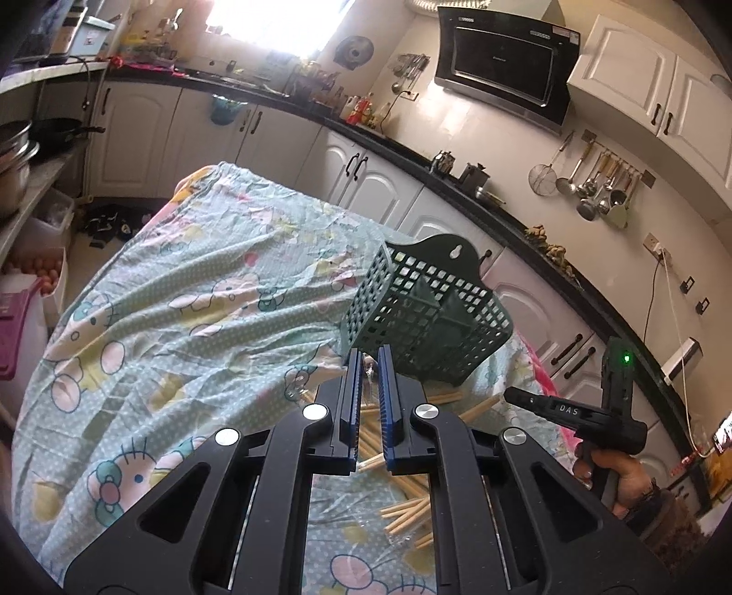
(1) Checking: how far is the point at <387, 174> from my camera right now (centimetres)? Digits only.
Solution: 111.1
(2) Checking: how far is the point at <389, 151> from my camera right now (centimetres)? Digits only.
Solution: 104.9
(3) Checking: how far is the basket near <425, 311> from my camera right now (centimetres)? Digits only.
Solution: 26.9
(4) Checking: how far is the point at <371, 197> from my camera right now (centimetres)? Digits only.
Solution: 118.7
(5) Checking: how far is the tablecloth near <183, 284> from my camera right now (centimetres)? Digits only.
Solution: 26.1
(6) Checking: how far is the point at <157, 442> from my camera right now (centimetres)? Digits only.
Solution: 13.5
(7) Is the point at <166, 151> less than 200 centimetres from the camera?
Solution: yes
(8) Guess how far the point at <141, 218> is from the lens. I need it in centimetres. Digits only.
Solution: 103.5
